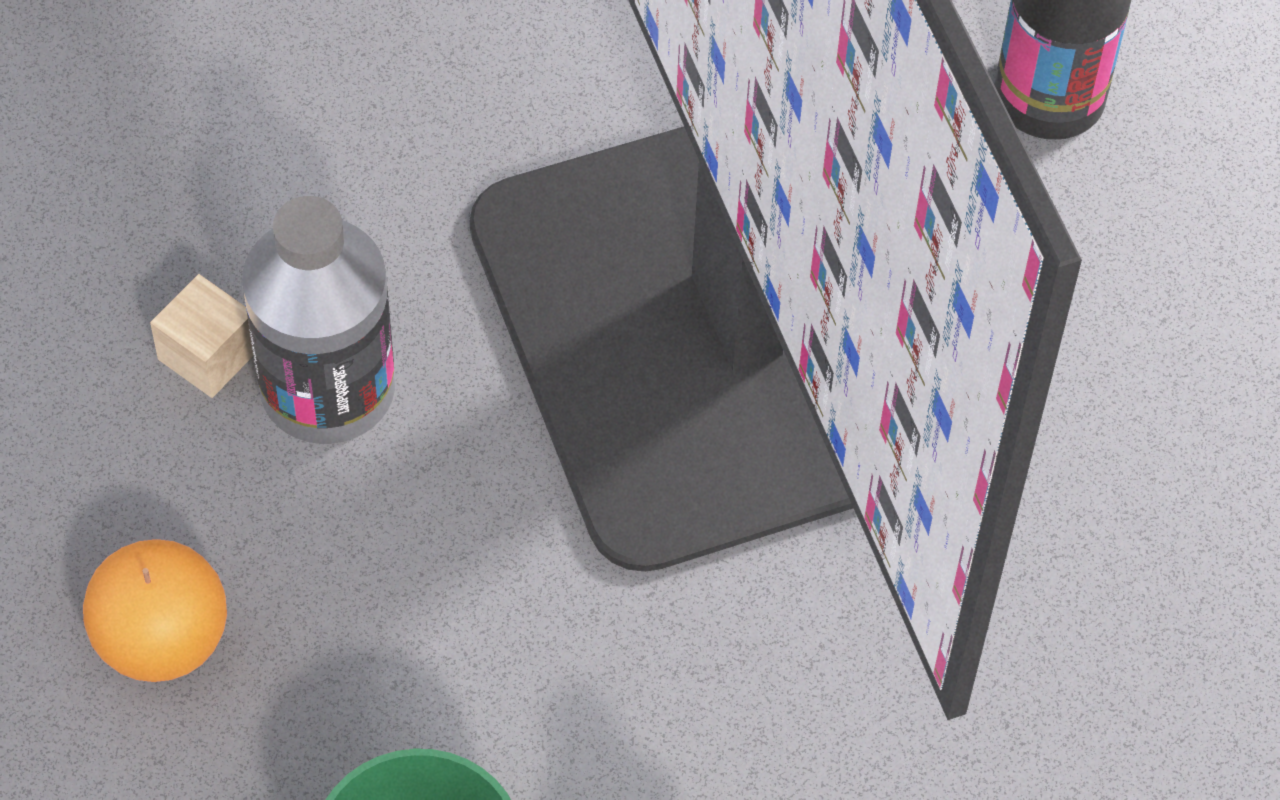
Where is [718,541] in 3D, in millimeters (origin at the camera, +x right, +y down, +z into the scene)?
(36, 64, 1514)

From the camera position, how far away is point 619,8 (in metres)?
1.670

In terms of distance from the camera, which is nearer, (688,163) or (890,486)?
(890,486)

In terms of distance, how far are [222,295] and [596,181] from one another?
0.192 m

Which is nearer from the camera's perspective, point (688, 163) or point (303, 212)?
point (303, 212)

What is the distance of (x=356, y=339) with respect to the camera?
4.839 feet

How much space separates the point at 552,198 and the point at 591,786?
30.1cm

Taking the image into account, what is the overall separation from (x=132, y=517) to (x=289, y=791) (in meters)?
0.155

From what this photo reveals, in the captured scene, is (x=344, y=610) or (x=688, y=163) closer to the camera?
(x=344, y=610)

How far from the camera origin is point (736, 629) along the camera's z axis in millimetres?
1502

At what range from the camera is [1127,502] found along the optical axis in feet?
5.046

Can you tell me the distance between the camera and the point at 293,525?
1.524m

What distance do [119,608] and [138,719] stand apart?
0.201ft

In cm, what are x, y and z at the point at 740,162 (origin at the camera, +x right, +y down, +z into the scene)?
(4.2, -9.8, 138.0)

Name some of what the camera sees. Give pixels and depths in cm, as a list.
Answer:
- block (203,335): 153.3 cm

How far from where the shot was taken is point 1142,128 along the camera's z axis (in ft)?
5.384

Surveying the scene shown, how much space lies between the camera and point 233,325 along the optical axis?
1536 mm

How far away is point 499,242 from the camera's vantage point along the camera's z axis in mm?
1589
